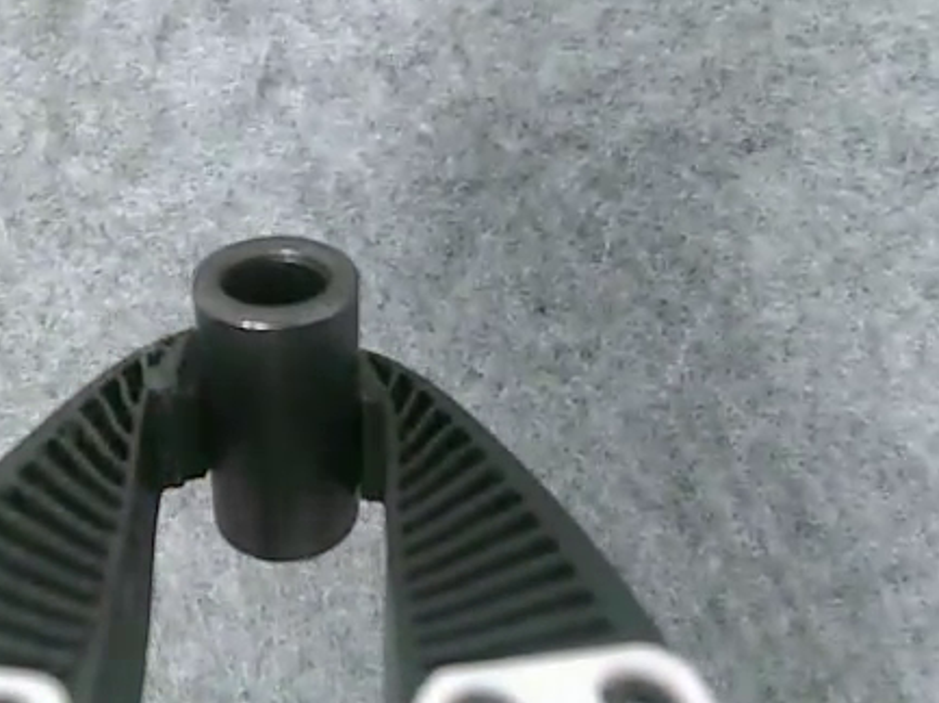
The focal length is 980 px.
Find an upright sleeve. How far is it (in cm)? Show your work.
Pixel: (276, 448)
Opposite edges: (274, 237), (283, 560)
Apparent size = sqrt((283 - 274)^2 + (560 - 237)^2) = 323 px
True size: about 4.2 cm
Depth = focal length * true size / apparent size = 980 * 4.2 / 323 = 12.7 cm
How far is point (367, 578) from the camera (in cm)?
20.2
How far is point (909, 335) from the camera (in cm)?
19.9
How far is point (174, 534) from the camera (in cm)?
21.0
